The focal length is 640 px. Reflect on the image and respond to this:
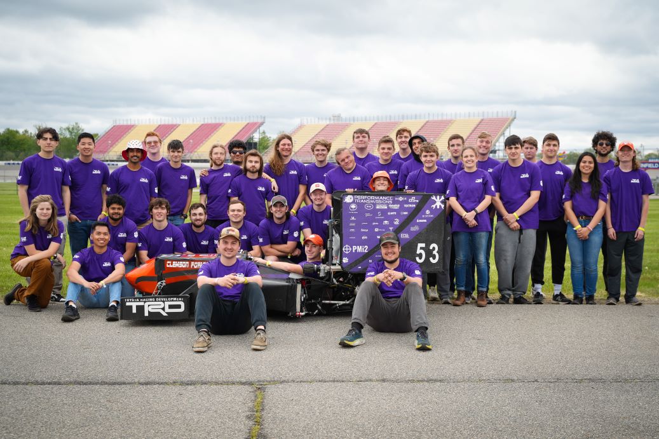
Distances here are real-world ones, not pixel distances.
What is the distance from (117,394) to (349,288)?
137 inches

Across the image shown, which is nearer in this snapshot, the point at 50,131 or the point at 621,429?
the point at 621,429

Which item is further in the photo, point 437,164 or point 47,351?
point 437,164

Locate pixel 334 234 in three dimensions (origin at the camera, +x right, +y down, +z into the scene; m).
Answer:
(0.06, 0.19, 7.93)

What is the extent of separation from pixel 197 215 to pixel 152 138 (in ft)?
5.64

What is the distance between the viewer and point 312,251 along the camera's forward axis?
313 inches

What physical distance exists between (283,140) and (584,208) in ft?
14.0

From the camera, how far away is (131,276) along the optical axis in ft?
25.7

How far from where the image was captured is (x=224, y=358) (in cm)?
597

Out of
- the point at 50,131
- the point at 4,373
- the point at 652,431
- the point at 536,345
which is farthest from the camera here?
the point at 50,131

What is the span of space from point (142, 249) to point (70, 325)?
159 cm

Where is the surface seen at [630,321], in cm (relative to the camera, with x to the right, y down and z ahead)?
(354, 119, 756)

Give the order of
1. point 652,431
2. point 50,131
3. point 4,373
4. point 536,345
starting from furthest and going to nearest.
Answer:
1. point 50,131
2. point 536,345
3. point 4,373
4. point 652,431

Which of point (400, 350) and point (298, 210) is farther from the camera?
point (298, 210)

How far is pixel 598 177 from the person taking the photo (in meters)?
8.67

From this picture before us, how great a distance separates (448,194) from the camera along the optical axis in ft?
27.5

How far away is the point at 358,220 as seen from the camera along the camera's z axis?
766cm

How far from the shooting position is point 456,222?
8.45 meters

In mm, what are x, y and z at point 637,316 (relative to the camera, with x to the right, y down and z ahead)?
(3728, 1179, 7797)

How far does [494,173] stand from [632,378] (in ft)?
13.1

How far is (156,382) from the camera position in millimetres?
5219

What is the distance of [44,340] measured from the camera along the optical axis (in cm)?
655

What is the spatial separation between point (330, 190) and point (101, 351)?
152 inches
